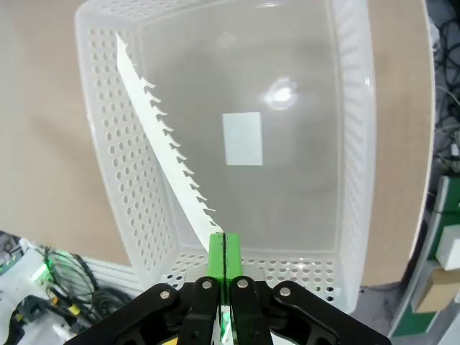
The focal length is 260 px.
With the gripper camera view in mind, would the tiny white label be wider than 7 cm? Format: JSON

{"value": false}

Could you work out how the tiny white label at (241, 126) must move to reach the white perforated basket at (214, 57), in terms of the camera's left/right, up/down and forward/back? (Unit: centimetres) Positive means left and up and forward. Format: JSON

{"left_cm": 2.5, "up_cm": 6.1, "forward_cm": -1.8}

